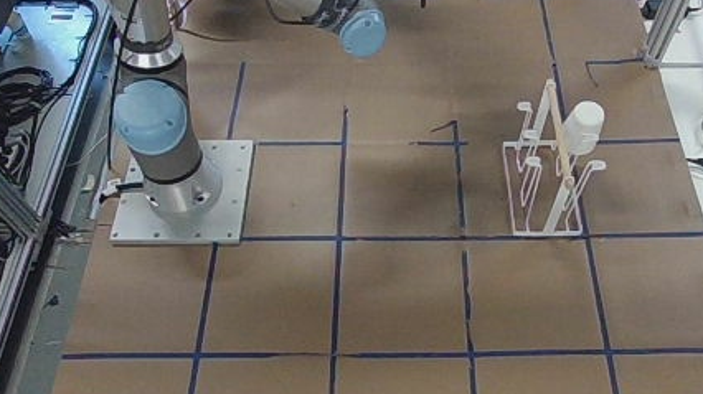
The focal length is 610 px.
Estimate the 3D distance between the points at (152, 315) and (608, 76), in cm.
110.1
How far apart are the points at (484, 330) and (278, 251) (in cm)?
41.9
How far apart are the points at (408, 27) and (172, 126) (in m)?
0.70
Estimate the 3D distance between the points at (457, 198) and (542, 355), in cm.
35.9
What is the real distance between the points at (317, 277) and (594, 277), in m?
0.52
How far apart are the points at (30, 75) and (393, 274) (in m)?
1.98
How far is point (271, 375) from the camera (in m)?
1.04
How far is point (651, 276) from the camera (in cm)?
113.2
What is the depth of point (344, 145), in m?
1.30
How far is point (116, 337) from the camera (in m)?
1.08
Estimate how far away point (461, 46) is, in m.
1.44
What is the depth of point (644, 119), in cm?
132.4
